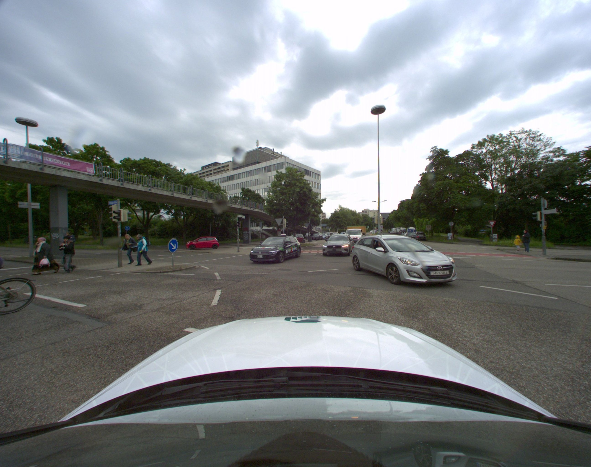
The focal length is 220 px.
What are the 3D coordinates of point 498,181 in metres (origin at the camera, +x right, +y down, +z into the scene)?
(26.41, -6.67, 29.42)

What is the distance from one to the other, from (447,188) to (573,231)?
12707mm

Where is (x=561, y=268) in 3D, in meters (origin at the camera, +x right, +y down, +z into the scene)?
(10.52, 1.45, 8.89)

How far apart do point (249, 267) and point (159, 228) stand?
46.2 meters

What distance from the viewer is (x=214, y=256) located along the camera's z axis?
16875mm

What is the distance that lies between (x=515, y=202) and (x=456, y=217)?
670cm

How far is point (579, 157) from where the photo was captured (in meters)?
22.4

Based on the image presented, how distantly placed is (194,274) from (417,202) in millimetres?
36333

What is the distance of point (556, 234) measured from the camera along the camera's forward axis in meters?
24.7

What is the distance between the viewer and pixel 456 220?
31.8m

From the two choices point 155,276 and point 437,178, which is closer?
point 155,276

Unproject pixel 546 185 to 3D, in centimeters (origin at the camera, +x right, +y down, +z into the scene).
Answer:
(2686, -503, 2405)

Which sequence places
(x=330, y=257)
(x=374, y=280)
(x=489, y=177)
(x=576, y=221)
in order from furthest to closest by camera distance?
(x=489, y=177)
(x=576, y=221)
(x=330, y=257)
(x=374, y=280)

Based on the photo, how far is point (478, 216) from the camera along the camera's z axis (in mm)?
34489

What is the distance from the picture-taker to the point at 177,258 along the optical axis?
51.6 feet

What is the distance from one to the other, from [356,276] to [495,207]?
37.8 m

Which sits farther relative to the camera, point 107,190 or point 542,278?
point 107,190

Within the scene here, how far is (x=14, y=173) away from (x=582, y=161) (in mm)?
45281

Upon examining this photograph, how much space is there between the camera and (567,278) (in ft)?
23.2

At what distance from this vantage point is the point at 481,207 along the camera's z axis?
3341cm

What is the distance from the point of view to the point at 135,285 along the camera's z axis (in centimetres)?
693

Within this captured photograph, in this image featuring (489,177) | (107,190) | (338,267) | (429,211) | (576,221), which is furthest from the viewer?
(429,211)

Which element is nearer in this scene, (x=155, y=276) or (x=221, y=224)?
(x=155, y=276)
